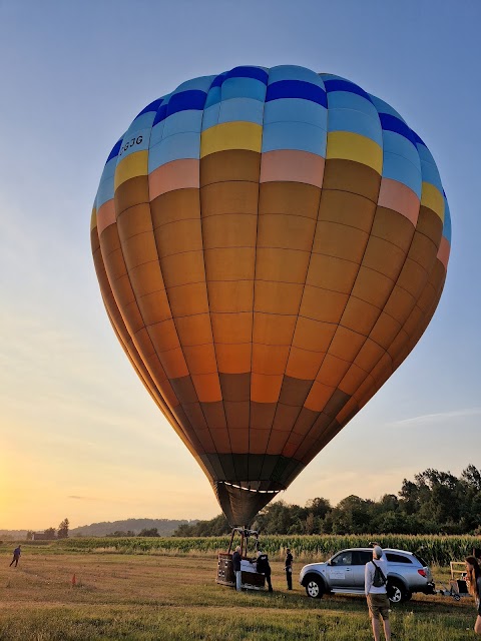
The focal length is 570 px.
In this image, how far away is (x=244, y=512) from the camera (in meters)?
14.9

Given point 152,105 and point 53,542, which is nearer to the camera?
point 152,105

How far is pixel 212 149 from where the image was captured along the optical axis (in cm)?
1434

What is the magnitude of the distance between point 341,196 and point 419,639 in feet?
31.6

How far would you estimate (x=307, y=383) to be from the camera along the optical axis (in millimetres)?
14586

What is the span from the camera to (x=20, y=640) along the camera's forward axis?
7602mm

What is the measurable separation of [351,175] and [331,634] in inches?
399

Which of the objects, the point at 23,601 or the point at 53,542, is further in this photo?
the point at 53,542

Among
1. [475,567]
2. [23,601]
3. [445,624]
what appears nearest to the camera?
[475,567]

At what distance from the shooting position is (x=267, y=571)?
1497 cm

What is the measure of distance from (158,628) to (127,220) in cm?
1013

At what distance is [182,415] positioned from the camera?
50.4 feet

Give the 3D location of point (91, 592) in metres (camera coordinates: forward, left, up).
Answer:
(14.10, 3.69, -6.74)

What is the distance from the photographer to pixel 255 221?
13.9 m

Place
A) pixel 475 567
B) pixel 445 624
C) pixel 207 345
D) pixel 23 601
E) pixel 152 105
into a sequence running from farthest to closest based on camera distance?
pixel 152 105 → pixel 207 345 → pixel 23 601 → pixel 445 624 → pixel 475 567

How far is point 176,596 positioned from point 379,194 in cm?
1099

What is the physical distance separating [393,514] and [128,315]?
48.1 meters

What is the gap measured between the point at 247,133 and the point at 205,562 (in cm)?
2217

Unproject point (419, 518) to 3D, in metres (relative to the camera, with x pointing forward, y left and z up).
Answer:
(63.78, -20.05, -22.19)

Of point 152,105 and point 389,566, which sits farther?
point 152,105

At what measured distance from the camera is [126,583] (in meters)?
16.8

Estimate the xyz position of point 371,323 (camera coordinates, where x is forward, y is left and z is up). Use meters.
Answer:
(14.81, -3.40, -0.07)

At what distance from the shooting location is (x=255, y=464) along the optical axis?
14.6 m
